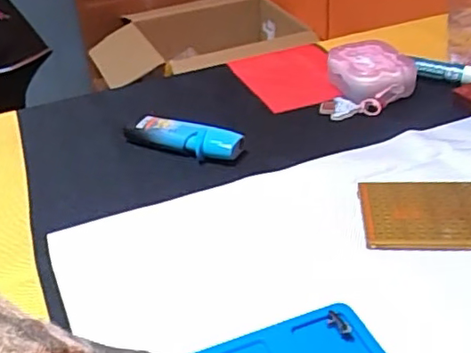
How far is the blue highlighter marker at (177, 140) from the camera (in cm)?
39.8
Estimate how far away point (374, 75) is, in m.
0.43
